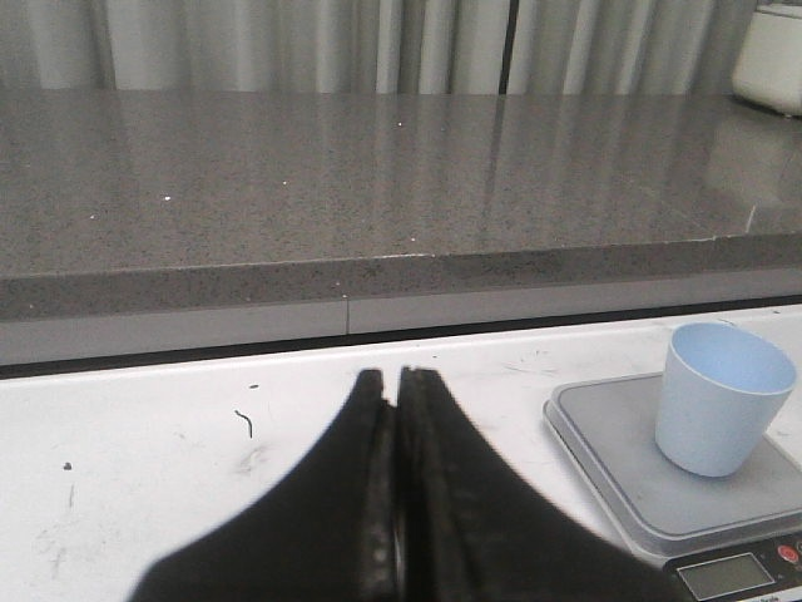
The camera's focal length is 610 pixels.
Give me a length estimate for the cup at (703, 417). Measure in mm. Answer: 100 millimetres.
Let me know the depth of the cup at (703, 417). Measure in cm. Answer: 38.5 centimetres.
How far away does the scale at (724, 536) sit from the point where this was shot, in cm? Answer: 38.4 centimetres.
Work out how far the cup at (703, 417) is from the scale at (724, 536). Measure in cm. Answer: 7.5 centimetres.
